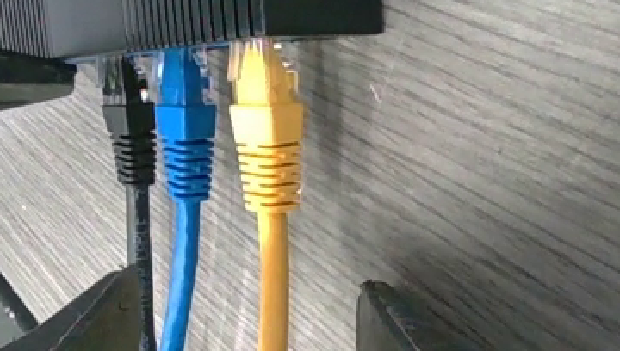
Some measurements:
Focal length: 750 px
**Question:** How far into the scene is pixel (534, 255), counting from the camera? Tell me briefly.
**Answer:** Pixel (534, 255) sits about 12.5 cm away.

**Question:** Quick one: depth of pixel (319, 322)? Tell me briefly.
**Answer:** That's 16.9 cm.

**Question:** Pixel (545, 295) to pixel (514, 6), how far? Tell me briefly.
**Answer:** That's roughly 4.7 cm.

**Question:** Hey, which is nearer the camera, pixel (588, 9) or pixel (223, 143)? Tell me briefly.
**Answer:** Should be pixel (588, 9).

**Question:** Along the viewing direction, how far away is pixel (114, 279)? Tell me briefly.
**Answer:** Estimated at 13.5 cm.

**Question:** how far away is pixel (114, 279) from pixel (223, 143)
Tell me briefly.
**Answer:** Around 5.9 cm.

**Question:** How far is pixel (534, 255) to pixel (319, 322)? Tell me briefly.
**Answer:** Close to 6.0 cm.

